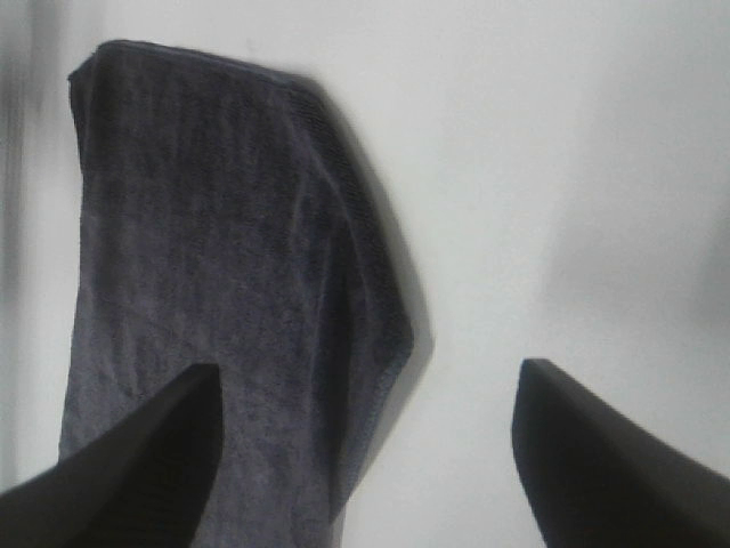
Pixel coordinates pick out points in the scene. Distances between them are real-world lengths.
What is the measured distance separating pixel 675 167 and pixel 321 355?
153mm

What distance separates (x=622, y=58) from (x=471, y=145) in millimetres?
52

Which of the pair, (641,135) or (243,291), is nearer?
(641,135)

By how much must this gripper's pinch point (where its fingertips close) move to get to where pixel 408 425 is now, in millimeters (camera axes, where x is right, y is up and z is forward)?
(17, -37, 109)

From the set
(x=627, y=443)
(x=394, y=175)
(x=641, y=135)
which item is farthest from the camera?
(x=394, y=175)

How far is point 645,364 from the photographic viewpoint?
6.77 inches

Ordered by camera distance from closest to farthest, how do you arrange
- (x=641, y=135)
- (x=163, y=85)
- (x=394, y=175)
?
(x=641, y=135) → (x=394, y=175) → (x=163, y=85)

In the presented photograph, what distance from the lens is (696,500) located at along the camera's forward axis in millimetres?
70

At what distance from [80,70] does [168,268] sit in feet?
0.45

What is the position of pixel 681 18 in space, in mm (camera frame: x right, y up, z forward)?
(85, 64, 156)

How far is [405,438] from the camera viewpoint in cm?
23.1

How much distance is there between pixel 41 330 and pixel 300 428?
27.5 cm

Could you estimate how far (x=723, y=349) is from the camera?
15.9 cm

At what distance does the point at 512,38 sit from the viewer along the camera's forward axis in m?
0.18

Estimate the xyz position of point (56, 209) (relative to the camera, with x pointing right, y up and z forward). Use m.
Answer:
(-0.212, 0.031, 0.395)

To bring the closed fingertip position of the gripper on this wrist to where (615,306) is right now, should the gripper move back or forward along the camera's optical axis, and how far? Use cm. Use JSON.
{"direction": "forward", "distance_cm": 5.5}

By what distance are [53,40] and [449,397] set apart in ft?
1.09

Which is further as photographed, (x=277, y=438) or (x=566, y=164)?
(x=277, y=438)

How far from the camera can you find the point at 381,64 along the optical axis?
8.52 inches

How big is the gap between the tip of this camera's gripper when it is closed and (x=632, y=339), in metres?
0.10

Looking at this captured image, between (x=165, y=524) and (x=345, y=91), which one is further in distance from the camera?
(x=345, y=91)

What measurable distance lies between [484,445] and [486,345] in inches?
1.49

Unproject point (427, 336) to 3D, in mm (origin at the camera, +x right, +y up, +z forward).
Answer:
(24, -31, 219)

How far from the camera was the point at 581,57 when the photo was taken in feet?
0.56

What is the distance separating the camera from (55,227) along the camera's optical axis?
40.0 centimetres

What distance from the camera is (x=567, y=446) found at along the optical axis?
95mm

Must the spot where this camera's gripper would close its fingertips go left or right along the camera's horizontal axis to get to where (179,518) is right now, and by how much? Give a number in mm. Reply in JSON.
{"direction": "left", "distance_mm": 32}
